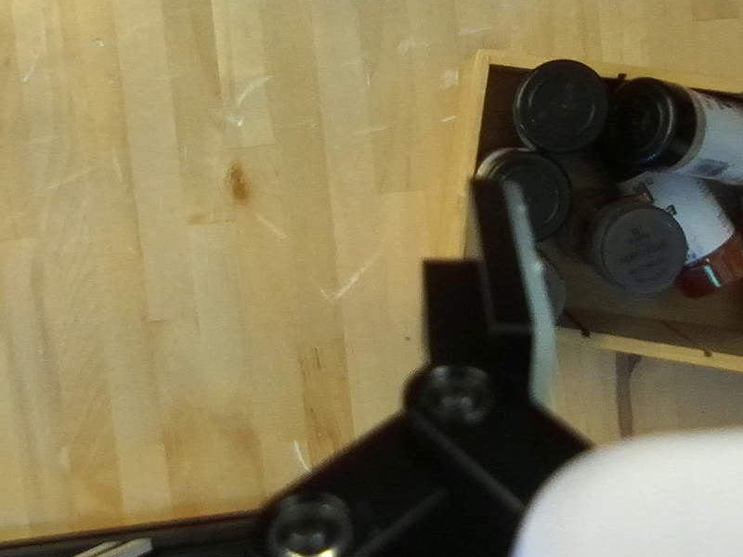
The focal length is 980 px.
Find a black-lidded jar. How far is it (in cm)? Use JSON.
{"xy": [691, 133], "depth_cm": 46.7}
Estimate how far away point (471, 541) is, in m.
0.12
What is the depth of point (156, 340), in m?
0.58
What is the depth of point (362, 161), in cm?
57.8
